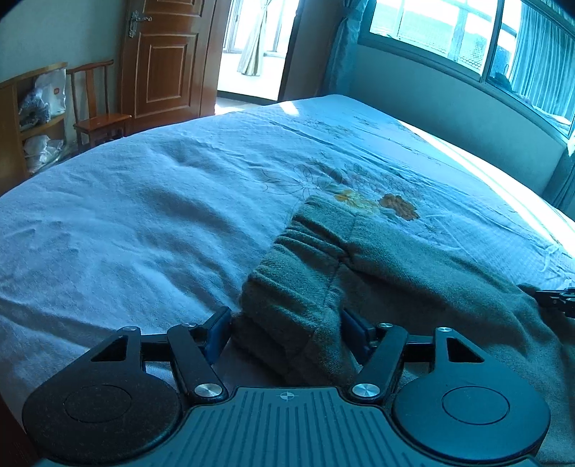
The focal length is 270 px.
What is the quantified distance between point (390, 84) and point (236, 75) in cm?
256.4

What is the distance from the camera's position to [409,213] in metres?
0.35

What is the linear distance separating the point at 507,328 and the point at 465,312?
60 millimetres

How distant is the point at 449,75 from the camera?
3.809ft

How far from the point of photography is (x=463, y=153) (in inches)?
35.41

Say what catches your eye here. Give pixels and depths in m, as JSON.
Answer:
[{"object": "pants", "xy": [395, 273], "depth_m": 0.165}]

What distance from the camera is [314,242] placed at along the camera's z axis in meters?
0.17

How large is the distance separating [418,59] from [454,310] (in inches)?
68.36

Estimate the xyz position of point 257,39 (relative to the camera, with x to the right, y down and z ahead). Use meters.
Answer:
(-0.382, -2.705, 2.674)

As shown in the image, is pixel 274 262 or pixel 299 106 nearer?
pixel 274 262

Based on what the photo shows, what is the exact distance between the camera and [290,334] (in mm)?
119

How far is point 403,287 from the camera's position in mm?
163

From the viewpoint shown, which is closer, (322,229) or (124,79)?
(322,229)

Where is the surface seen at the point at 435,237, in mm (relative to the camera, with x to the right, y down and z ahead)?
(189, -15, 308)

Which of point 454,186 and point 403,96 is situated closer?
point 454,186

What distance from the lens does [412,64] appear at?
121.6 centimetres

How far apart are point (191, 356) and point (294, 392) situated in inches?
1.43

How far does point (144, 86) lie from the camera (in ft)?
4.64
